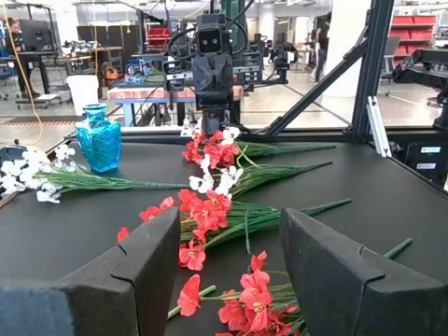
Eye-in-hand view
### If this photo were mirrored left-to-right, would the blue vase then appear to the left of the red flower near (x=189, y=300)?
no

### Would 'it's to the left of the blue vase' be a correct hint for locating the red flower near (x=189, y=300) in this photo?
no

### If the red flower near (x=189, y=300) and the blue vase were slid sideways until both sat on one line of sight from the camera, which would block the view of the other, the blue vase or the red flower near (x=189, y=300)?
the red flower

